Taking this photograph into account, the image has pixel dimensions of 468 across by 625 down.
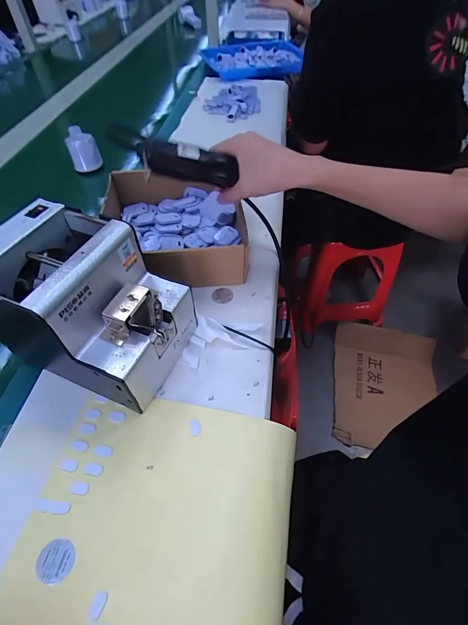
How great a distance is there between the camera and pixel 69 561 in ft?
0.892

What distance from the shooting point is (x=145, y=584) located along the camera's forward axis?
0.882 ft

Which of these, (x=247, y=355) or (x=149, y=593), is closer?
(x=149, y=593)

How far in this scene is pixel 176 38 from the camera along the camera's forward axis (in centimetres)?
168.6

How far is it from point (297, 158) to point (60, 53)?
6.513 feet

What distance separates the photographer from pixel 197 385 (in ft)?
1.217

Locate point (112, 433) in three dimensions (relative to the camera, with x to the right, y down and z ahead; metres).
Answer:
(-0.123, 0.122, 0.334)

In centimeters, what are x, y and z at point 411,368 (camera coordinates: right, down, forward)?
(66.2, 21.1, 123.1)

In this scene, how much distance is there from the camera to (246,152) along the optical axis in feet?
1.352

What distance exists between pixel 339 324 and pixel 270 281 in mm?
886

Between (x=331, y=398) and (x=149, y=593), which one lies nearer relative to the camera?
(x=149, y=593)

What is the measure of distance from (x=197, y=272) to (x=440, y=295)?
1.301 m

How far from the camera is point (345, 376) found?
1.209 m

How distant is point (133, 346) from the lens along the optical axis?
31.2 centimetres

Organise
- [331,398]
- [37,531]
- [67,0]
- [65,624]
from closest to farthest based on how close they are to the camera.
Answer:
[65,624] → [37,531] → [331,398] → [67,0]

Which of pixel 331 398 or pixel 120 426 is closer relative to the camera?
pixel 120 426

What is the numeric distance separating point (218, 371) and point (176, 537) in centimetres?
16.2

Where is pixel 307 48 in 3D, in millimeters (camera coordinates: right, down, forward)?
(201, -714, 893)

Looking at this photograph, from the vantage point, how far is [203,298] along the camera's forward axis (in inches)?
17.74

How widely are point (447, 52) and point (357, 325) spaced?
0.858 m

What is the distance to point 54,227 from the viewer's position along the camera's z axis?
34.4cm

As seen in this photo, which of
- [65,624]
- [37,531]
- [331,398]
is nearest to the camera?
[65,624]

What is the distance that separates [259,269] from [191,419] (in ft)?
0.821
